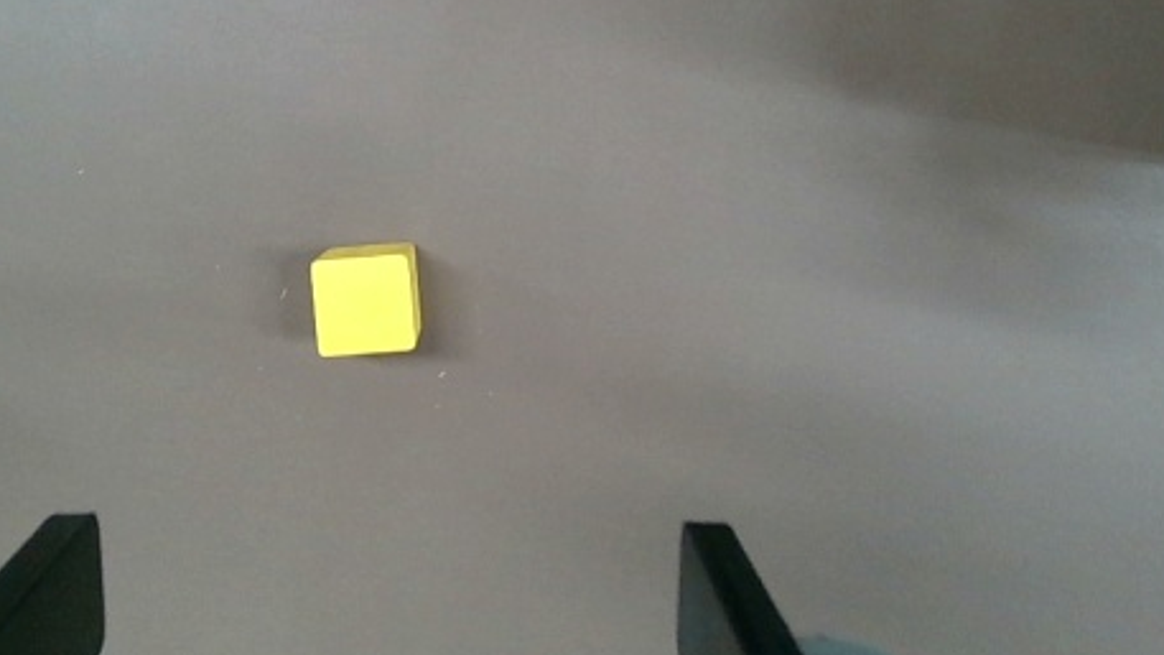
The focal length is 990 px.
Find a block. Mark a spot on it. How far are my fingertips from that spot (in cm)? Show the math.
Where the fingertips would meet: pixel (399, 546), depth ≈ 16.4 cm
Block: pixel (365, 286), depth ≈ 49.4 cm
Ahead = object depth − fingertip depth = 49.4 − 16.4 = 33.0 cm
Right of the fingertips ≈ -3.9 cm
Down from the fingertips ≈ -1.0 cm
Total distance = √(ahead² + right² + down²) = √(33.0² + (-3.9)² + (-1.0)²) = 33.2 cm
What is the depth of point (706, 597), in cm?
12.9
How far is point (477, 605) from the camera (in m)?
0.556
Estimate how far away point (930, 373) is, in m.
0.540
